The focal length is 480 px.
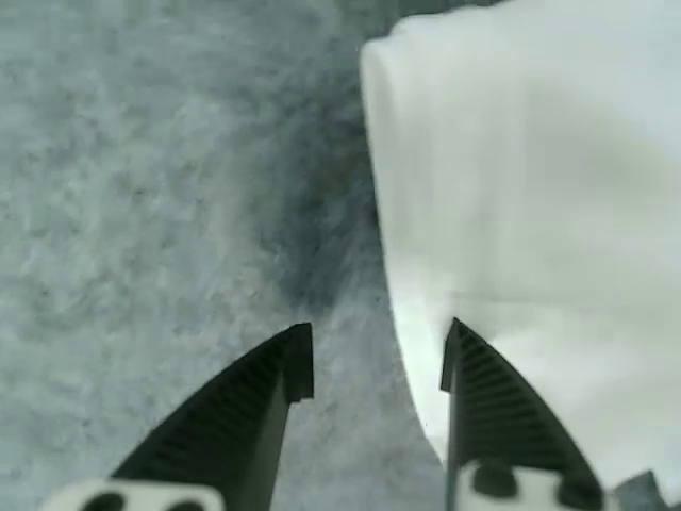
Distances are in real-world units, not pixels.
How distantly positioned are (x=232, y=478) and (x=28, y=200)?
0.316 ft

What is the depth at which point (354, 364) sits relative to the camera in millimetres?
142

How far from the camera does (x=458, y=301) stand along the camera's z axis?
0.442 feet

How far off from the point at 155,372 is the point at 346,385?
57 millimetres

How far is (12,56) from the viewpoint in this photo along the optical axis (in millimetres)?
118

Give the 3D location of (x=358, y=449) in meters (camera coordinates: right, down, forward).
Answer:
(0.006, 0.060, 0.151)

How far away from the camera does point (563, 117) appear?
0.120m

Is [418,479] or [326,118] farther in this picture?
[418,479]

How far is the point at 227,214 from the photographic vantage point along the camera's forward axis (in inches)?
5.07

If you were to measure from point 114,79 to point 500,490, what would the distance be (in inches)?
4.79

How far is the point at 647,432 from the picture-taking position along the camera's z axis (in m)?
0.147

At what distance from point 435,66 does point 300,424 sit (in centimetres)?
10.9

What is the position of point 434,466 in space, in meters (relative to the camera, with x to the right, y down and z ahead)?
(0.030, 0.066, 0.153)

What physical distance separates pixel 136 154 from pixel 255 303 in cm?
5.0

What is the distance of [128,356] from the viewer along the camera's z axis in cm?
14.2

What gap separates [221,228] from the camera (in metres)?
0.130

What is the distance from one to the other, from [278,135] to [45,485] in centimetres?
13.7

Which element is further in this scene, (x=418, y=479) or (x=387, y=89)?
(x=418, y=479)

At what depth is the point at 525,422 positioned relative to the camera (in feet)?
0.294

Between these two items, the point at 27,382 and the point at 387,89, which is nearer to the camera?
the point at 387,89

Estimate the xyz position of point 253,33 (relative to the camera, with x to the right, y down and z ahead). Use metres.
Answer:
(-0.020, -0.054, 0.116)
